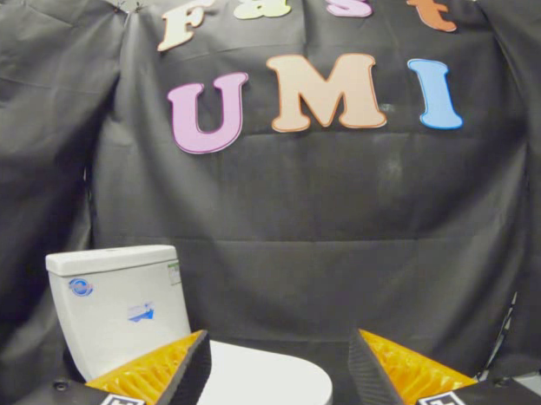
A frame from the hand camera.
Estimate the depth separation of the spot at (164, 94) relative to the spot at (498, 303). 26.3 cm
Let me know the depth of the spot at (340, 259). 80.0 cm
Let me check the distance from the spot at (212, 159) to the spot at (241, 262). 38.5 cm
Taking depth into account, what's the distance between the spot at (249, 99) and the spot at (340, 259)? 63.3 cm
